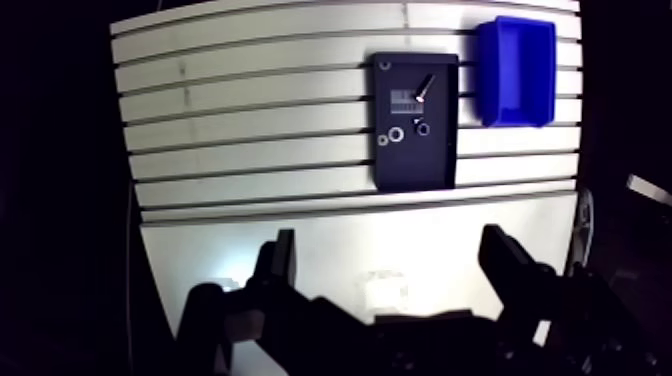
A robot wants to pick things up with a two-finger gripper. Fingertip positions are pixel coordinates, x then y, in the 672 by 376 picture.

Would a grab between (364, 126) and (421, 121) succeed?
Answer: No

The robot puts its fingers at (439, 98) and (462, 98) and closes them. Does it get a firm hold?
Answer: Yes

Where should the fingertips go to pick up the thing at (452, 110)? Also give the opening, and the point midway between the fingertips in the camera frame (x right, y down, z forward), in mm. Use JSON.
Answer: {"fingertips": [[438, 101], [464, 102]], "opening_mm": 44, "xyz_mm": [200, -139, 557]}

